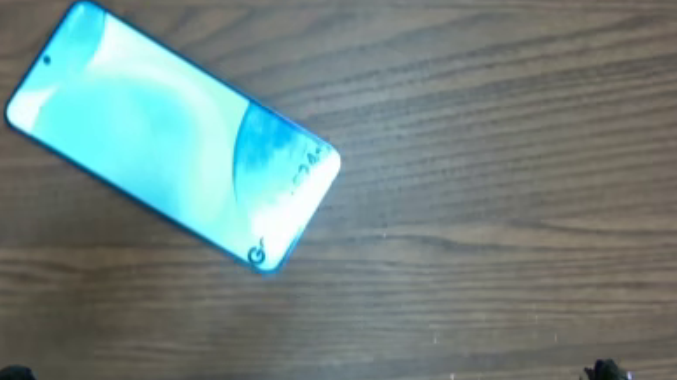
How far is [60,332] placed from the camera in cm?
27.7

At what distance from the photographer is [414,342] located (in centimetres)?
30.9

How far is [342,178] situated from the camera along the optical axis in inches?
12.03

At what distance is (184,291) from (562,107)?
0.771 feet

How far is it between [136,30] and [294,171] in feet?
0.348

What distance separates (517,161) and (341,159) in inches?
3.99

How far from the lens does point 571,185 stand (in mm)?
330

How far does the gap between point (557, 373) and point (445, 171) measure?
0.432ft

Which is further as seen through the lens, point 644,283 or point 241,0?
point 644,283

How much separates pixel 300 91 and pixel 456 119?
8.8cm

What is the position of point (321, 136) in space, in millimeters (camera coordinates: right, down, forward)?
(-9, -28, 305)

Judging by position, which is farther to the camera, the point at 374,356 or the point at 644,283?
the point at 644,283

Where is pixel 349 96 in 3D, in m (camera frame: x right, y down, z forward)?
(0.006, -0.050, 0.308)

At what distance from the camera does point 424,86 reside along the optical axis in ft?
1.038

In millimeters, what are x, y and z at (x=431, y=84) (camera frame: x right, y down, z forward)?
(51, -58, 317)

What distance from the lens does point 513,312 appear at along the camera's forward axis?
0.320 m

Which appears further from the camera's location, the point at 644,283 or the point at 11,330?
the point at 644,283

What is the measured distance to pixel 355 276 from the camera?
305 millimetres

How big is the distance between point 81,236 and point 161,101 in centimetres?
7.9

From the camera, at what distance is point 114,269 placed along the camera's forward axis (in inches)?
11.15

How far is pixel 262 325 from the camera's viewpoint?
0.968 ft
